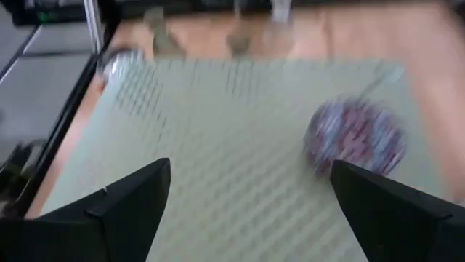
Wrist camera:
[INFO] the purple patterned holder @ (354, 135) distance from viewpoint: 16.1 cm
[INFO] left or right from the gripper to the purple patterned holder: right
